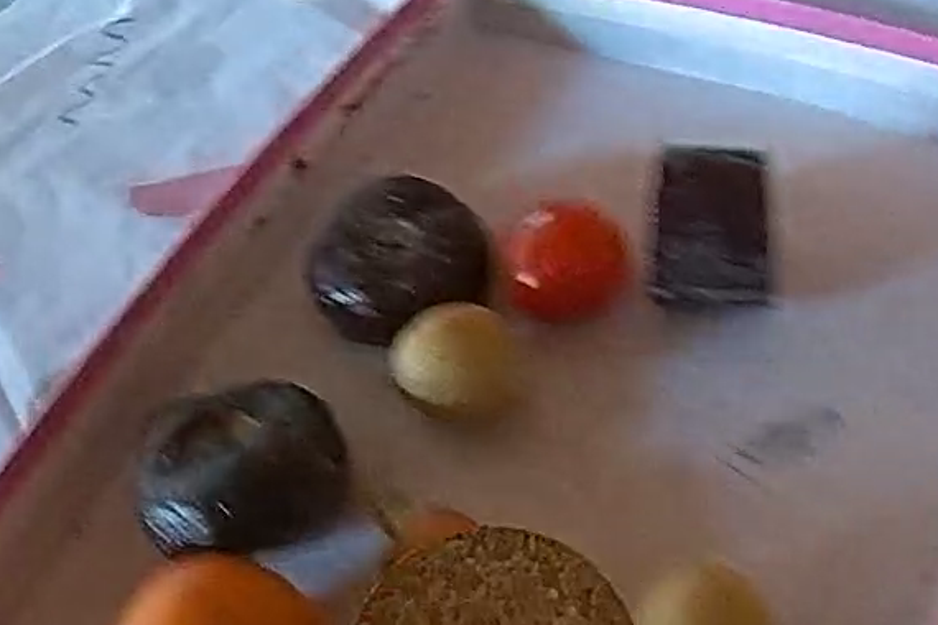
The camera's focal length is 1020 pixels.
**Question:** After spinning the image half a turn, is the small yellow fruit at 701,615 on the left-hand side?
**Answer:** yes

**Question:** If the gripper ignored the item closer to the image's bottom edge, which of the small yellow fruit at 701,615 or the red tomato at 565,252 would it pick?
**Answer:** the red tomato

